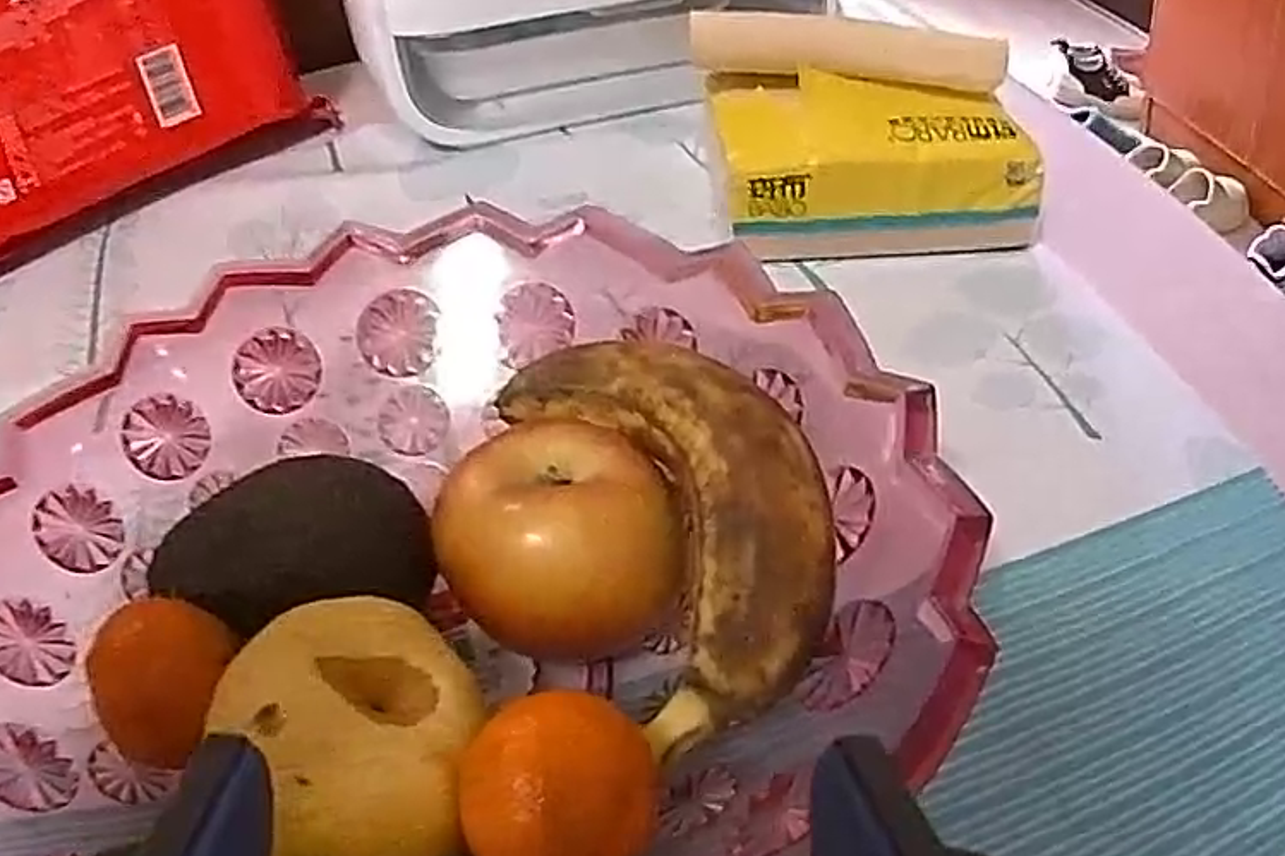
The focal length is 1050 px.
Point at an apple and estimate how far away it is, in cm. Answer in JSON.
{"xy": [563, 542], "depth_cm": 25.2}
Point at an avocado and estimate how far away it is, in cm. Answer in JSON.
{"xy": [297, 542], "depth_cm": 26.8}
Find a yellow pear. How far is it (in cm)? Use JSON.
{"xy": [357, 748], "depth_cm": 20.9}
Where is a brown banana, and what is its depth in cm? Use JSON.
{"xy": [743, 500], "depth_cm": 24.6}
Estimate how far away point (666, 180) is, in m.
0.48
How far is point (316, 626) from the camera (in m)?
0.24
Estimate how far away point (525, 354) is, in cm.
33.9
